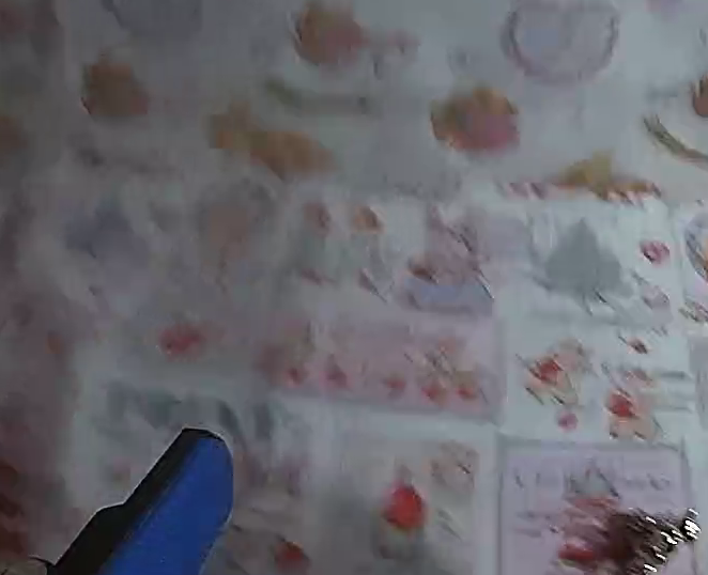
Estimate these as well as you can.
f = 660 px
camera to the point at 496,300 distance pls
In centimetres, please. about 20.0 centimetres
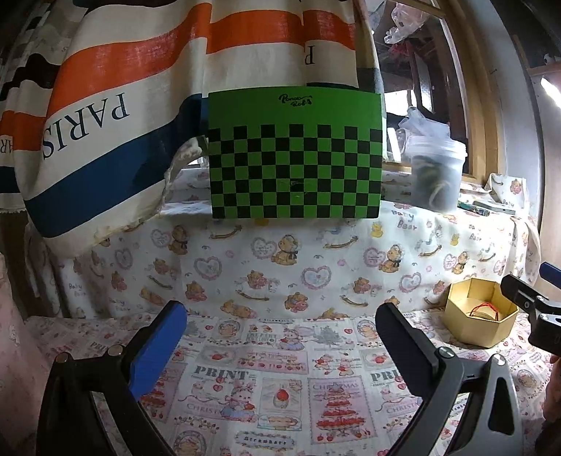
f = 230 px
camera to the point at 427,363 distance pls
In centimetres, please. about 5.4 centimetres
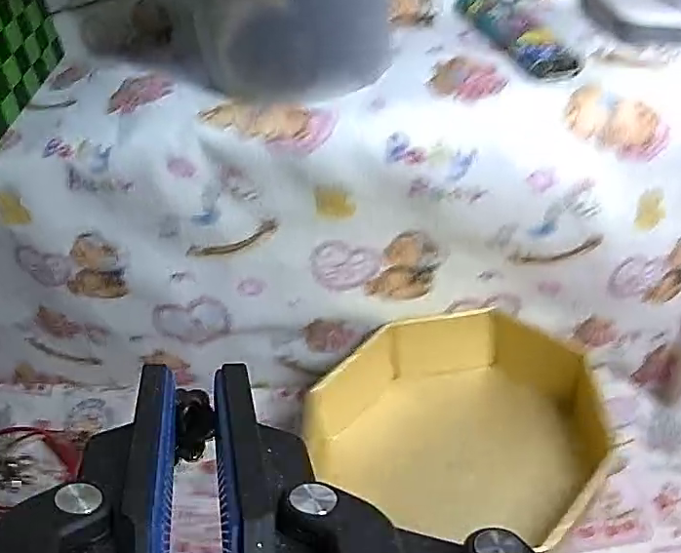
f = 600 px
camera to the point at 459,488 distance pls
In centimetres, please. about 24.3 centimetres
